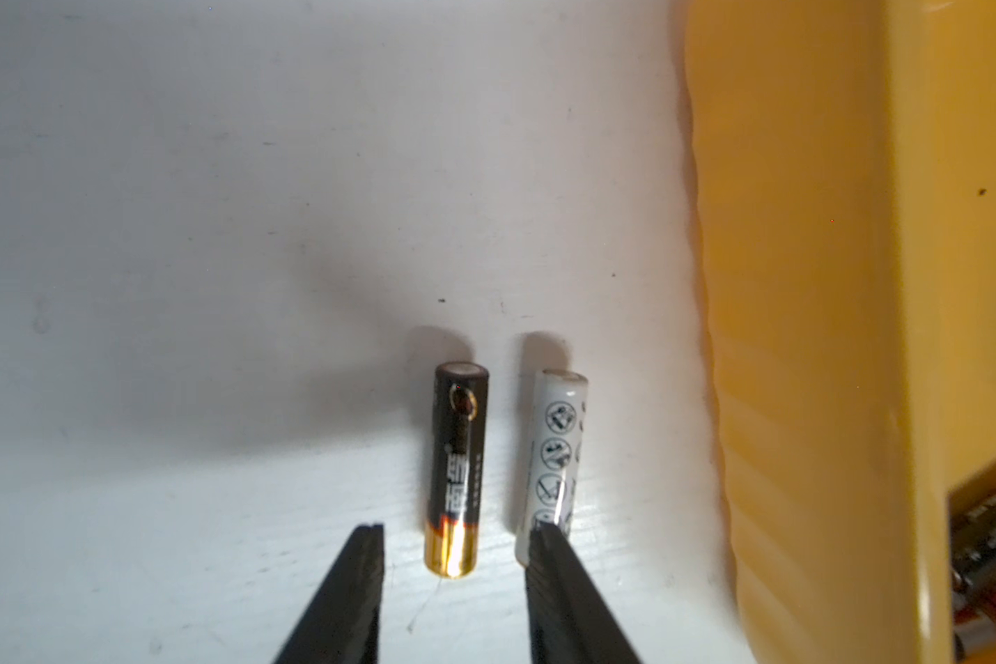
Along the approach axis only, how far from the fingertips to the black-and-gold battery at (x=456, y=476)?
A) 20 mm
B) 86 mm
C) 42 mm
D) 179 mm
A
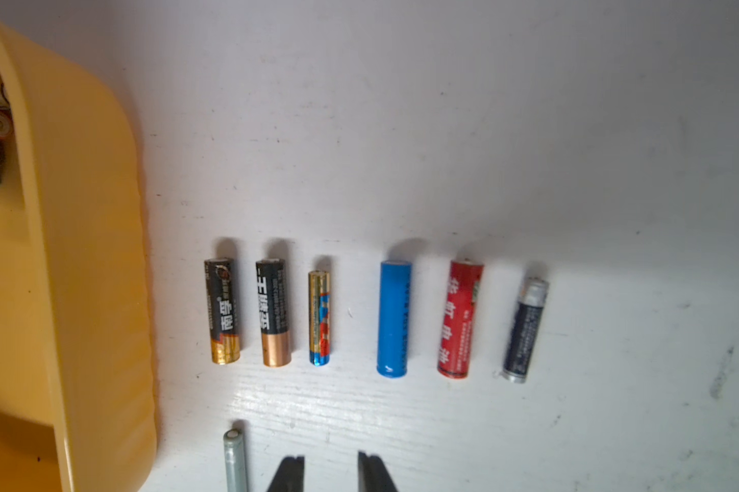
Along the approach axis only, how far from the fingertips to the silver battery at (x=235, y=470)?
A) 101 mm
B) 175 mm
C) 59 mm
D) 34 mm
C
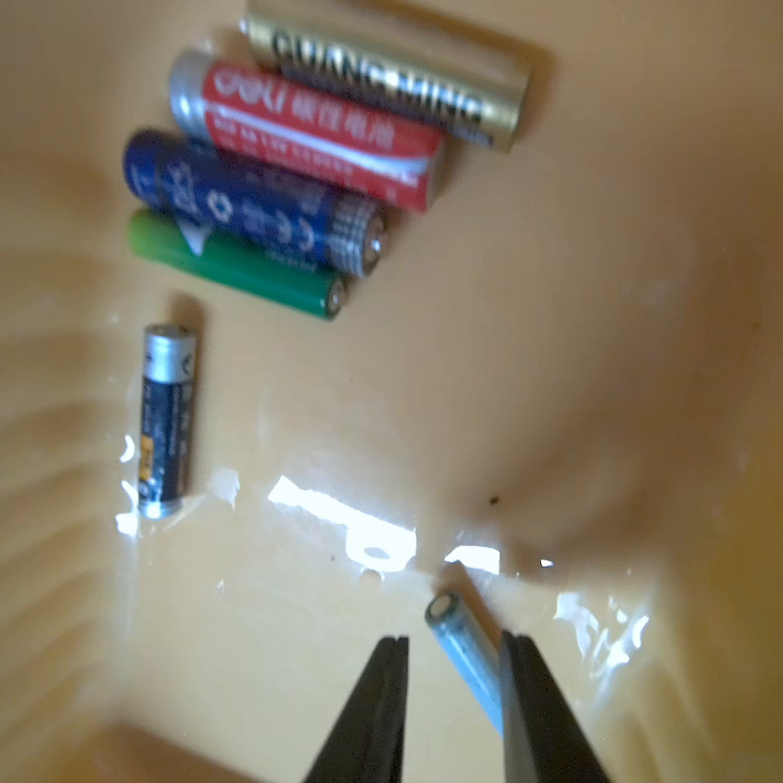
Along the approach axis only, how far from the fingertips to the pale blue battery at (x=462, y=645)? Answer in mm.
12 mm
